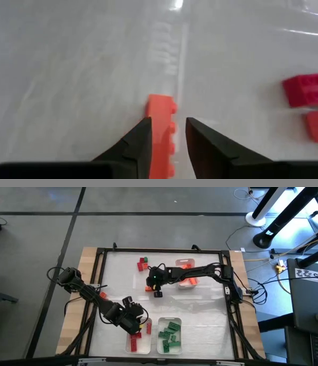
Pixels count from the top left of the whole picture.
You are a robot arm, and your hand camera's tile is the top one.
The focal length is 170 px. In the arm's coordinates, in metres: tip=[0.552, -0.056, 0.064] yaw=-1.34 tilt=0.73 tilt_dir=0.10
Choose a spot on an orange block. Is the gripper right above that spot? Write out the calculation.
Orange block: pixel (161, 106)
Spot straight below the gripper: (162, 131)
Offset right in the picture ≈ -0.001 m
Offset up in the picture ≈ 0.020 m
Picture right, in the arm's axes = (cos(yaw), sin(yaw)) = (cos(-1.34), sin(-1.34)) = (0.229, -0.973)
Picture up, in the arm's axes = (-sin(yaw), cos(yaw)) = (0.973, 0.229)
Move = offset right * picture right + offset up * picture up = -0.001 * (0.229, -0.973) + 0.020 * (0.973, 0.229) = (0.019, 0.006) m
Target = tip + move = (0.552, -0.056) + (0.019, 0.006) = (0.571, -0.050) m
Length of the move = sqrt(0.019^2 + 0.006^2) = 0.01992 m
Lined up (within 0.02 m)? 0.01992 < 0.02, so yes
